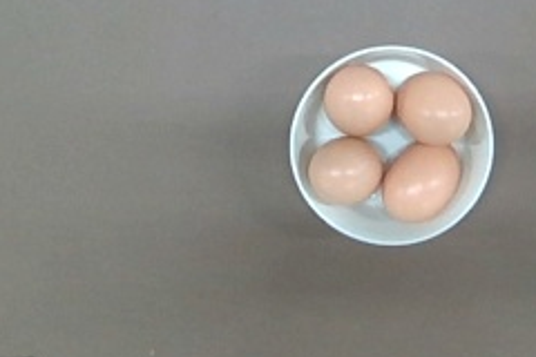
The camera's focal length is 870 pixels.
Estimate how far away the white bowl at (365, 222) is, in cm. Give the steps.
Real size ≈ 11.9 cm
Opposite edges: (291, 145), (492, 145)
Apparent size = 492 - 291 = 201 px
Depth = focal length × real size / apparent size = 870 × 11.9 / 201 = 51.5 cm
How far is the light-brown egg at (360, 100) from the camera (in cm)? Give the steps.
Real size ≈ 4.0 cm
Opposite edges: (324, 100), (394, 100)
Apparent size = 394 - 324 = 70 px
Depth = focal length × real size / apparent size = 870 × 4.0 / 70 = 49.7 cm
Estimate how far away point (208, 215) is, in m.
0.559
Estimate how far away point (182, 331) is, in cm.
56.8
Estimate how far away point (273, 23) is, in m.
0.544
